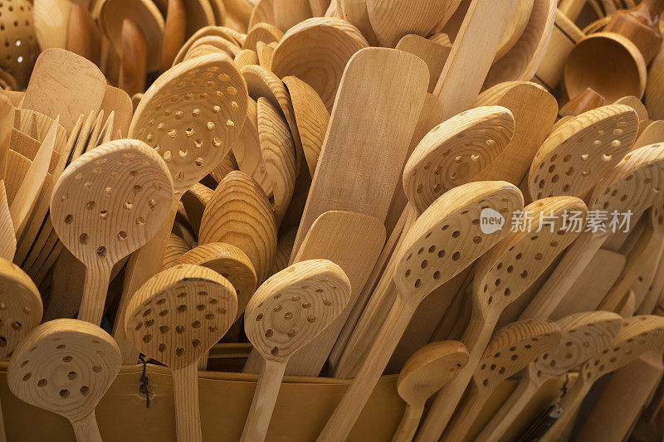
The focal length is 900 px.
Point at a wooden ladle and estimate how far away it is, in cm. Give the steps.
Position in the image: (109, 211)
Edges: (79, 318), (134, 141)
Apparent size = sqrt((134 - 79)^2 + (318 - 141)^2) = 185 px
True size ≈ 12.7 cm
Depth = focal length * true size / apparent size = 900 * 12.7 / 185 = 61.8 cm
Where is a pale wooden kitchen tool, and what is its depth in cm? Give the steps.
Position in the image: (186, 144)
Edges: (124, 361), (213, 55)
Apparent size = sqrt((213 - 124)^2 + (361 - 55)^2) = 319 px
True size ≈ 24.0 cm
Depth = focal length * true size / apparent size = 900 * 24.0 / 319 = 67.7 cm
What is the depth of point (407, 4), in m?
0.785
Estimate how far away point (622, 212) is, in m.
0.803
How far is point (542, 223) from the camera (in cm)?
71.7
